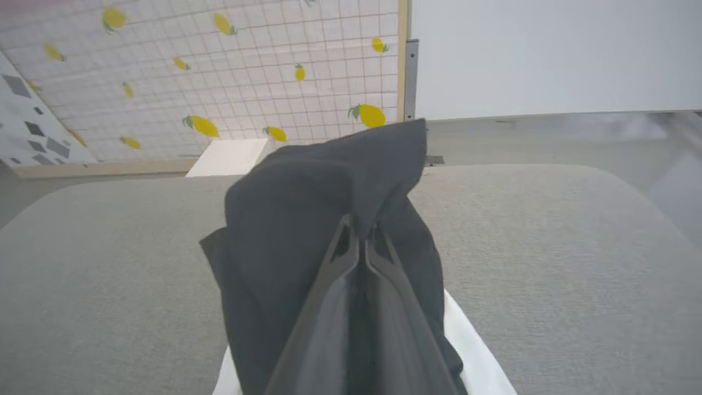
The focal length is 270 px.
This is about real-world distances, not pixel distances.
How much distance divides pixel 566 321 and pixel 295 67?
31.53 inches

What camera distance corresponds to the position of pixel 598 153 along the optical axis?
96.2 centimetres

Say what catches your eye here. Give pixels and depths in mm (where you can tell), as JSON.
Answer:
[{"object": "shirt", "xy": [307, 219]}, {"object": "grey cushion", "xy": [548, 274], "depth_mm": 286}, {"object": "wall", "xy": [219, 82], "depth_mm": 816}]

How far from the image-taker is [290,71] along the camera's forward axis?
78.0cm

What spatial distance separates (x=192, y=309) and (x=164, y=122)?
0.887 metres

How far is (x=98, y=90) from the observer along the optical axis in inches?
33.58

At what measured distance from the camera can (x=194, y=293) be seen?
11.81 inches

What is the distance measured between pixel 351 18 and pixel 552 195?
0.611 m

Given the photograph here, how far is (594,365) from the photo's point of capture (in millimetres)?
227

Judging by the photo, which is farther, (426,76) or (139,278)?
(426,76)

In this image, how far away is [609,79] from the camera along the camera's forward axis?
0.895 metres

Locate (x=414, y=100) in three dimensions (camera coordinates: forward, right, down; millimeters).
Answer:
(983, 225, -346)

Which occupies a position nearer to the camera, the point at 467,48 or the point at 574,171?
the point at 574,171

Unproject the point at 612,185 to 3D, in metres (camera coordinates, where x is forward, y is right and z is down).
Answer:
(0.381, 0.375, -0.015)

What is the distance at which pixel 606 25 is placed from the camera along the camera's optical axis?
785 millimetres

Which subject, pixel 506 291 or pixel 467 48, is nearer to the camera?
pixel 506 291

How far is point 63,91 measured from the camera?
0.859 metres

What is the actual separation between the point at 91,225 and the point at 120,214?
0.043 meters
